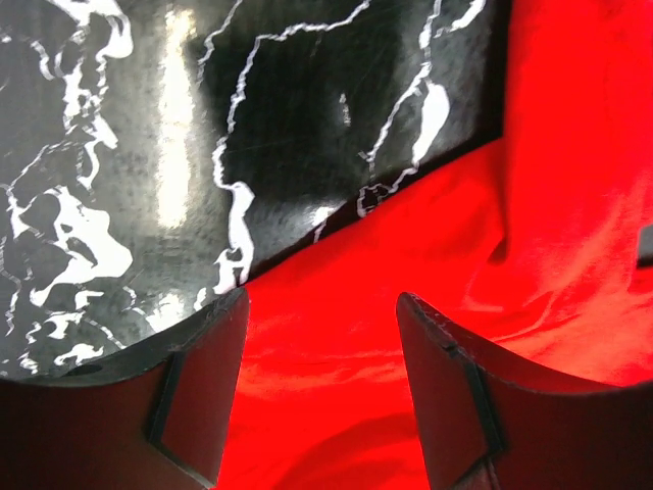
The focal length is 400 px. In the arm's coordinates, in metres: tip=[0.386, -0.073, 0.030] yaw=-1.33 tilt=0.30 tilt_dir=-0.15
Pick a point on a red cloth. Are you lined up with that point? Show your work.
Red cloth: pixel (513, 239)
Going straight down, the gripper lands at: (320, 282)
Error right in the picture ≈ 0.071 m
Error up in the picture ≈ 0.022 m
Picture right, in the arm's axes = (cos(yaw), sin(yaw)) = (cos(-1.33), sin(-1.33)) = (0.238, -0.971)
Picture up, in the arm's axes = (-sin(yaw), cos(yaw)) = (0.971, 0.238)
Move = error right × picture right + error up × picture up = 0.071 × (0.238, -0.971) + 0.022 × (0.971, 0.238) = (0.038, -0.064) m
New position = tip + move = (0.386, -0.073) + (0.038, -0.064) = (0.424, -0.137) m
Distance to move = √(0.038² + (-0.064)²) = 0.074 m
Lined up (within 0.02 m)? 0.074 ≥ 0.02, so no
